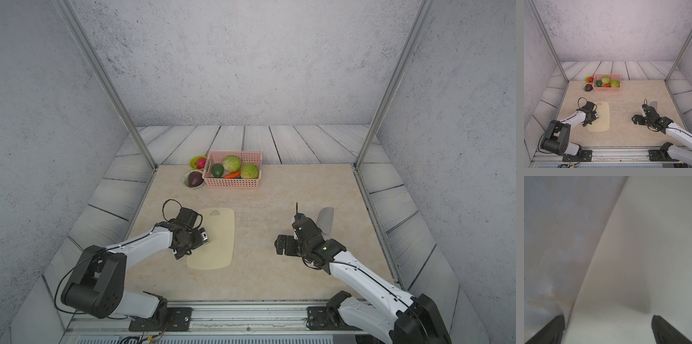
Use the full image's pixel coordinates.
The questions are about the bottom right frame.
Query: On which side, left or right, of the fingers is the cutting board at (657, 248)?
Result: right
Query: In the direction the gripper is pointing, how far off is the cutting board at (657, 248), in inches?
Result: about 1 in
